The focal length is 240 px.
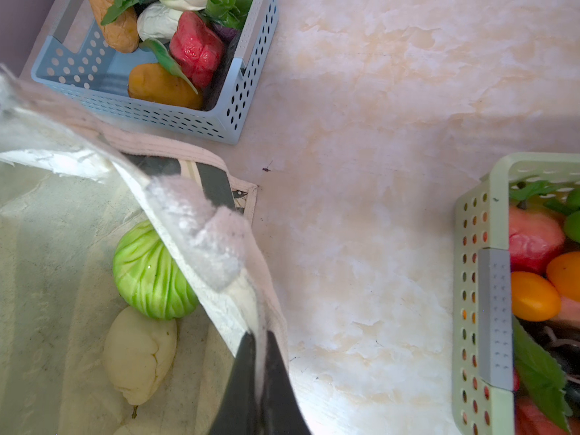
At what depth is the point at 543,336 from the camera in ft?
0.68

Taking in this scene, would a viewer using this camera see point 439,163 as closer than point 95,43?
Yes

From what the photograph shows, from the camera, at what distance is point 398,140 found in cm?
28.8

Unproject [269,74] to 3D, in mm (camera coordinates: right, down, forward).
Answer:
(-30, -182, 323)

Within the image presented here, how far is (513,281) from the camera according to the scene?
211mm

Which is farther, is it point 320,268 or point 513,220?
point 320,268

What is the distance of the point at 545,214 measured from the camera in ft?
0.71

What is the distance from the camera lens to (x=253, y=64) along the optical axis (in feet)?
0.94

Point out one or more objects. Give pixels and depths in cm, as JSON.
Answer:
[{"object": "pale green basket", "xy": [484, 210], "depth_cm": 20.6}]

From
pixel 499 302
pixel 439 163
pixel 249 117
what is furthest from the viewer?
pixel 249 117

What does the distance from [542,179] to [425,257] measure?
10.0 cm

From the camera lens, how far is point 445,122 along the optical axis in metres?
0.28

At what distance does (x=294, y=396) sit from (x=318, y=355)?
21.2 centimetres

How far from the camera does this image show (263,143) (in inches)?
12.08

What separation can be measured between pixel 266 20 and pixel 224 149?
15.5cm

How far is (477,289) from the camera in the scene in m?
0.19

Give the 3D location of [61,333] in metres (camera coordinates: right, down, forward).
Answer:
(-0.214, 0.102, 0.205)

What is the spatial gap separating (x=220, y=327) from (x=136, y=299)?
6.10 inches
